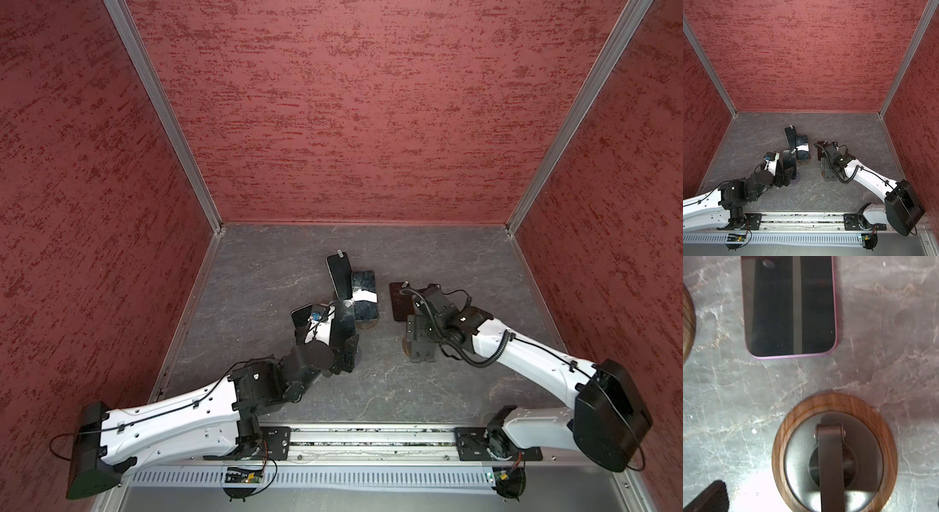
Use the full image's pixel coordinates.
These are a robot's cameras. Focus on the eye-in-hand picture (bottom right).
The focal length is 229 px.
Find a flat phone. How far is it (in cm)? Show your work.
Pixel: (789, 272)
Opposite edges: (741, 263), (833, 259)
Apparent span = √((833 − 741)² + (263 − 259)²) = 92 px
Real span ≈ 7.1 cm
Distance = focal length × real span ÷ apparent span = 229 × 7.1 ÷ 92 = 17.7 cm
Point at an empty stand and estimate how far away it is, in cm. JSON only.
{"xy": [835, 459], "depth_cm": 15.6}
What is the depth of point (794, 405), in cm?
17.8
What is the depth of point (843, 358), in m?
0.18
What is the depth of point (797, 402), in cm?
17.8
